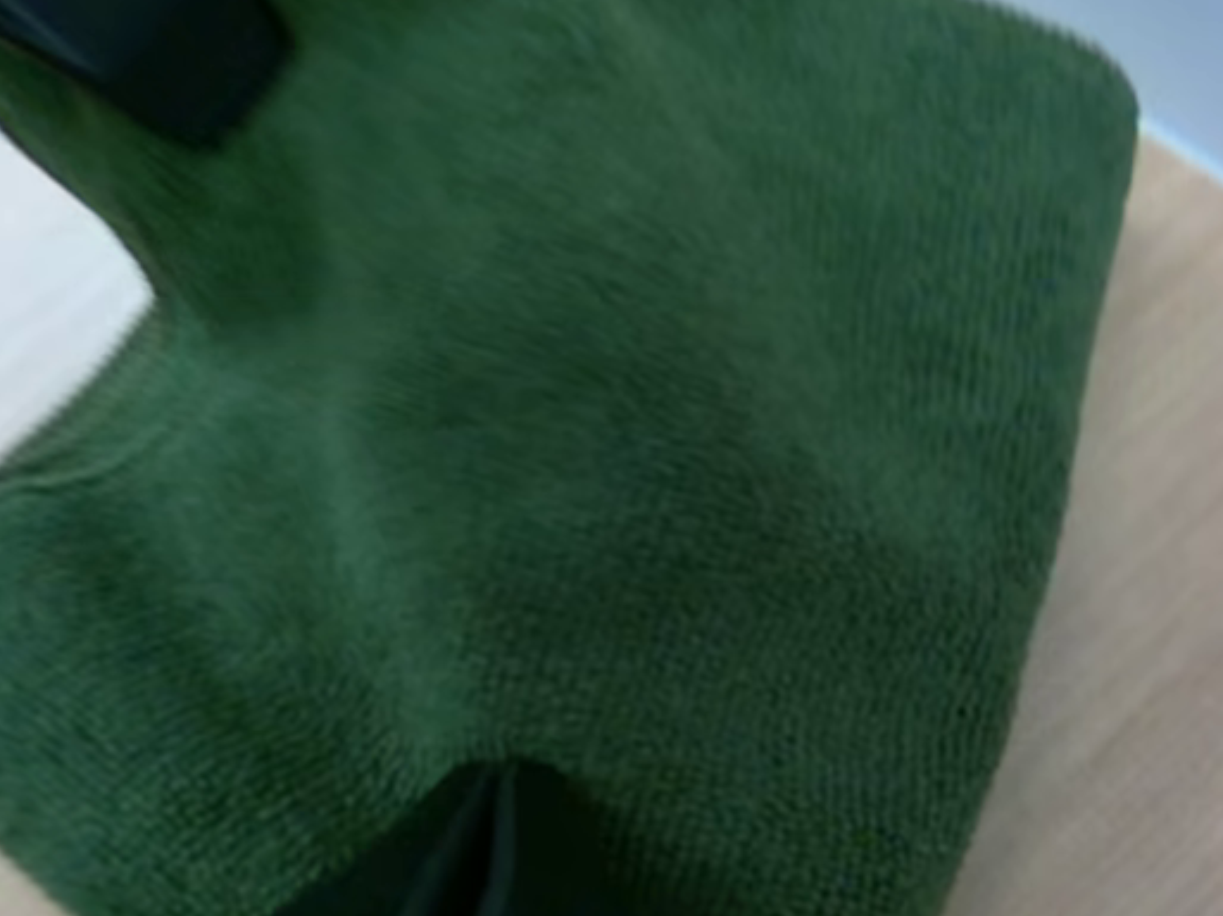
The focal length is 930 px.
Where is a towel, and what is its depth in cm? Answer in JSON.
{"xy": [586, 408], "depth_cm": 13.6}
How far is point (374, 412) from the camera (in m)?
0.143
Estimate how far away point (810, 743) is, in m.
0.123
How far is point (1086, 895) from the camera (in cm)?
15.1
